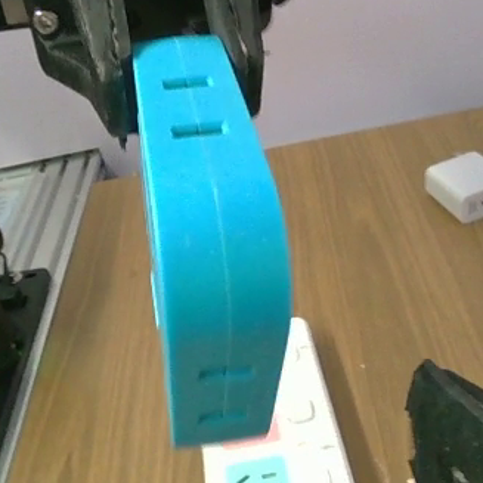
Work out how far the gripper fingertips are from the blue block at pixel (213, 204). Round it. Spell it out. -> Four centimetres
